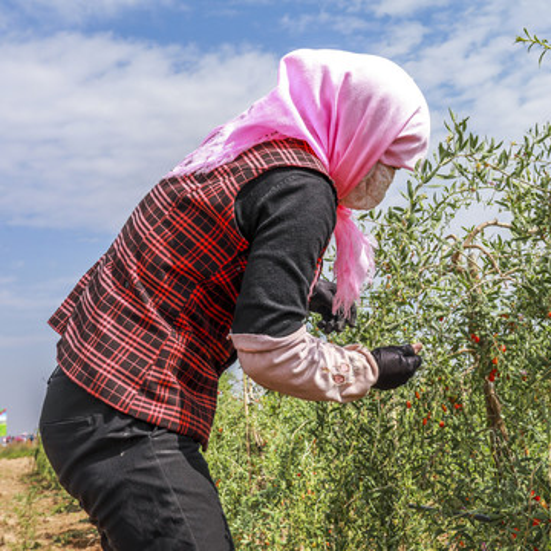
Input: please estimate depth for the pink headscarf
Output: 6.3 ft
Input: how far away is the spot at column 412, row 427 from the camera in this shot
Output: 8.5 ft
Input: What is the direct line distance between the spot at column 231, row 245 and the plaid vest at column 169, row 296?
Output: 0.4 ft
